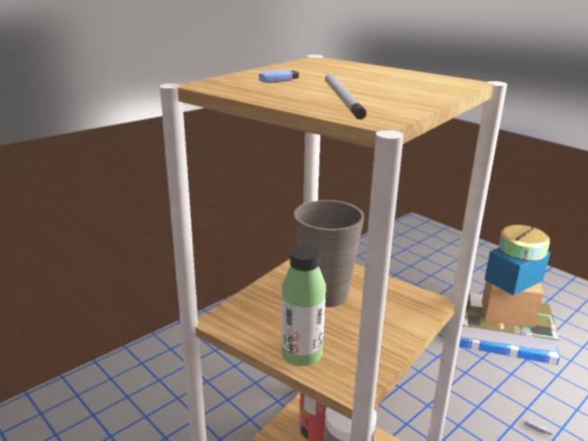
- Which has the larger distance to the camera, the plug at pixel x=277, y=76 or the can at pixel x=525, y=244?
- The can.
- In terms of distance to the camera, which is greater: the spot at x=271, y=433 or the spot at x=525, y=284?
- The spot at x=525, y=284.
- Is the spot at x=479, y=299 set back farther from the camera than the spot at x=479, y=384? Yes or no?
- Yes.
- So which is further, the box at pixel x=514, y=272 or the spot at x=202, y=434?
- The box at pixel x=514, y=272.
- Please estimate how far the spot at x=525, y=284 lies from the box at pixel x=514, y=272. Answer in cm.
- 4.7 cm.
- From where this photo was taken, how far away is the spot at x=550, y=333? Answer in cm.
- 103.3 cm.
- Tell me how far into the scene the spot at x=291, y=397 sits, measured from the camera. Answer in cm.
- 94.2 cm.
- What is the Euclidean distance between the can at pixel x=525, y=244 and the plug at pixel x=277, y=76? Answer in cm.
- 63.9 cm.
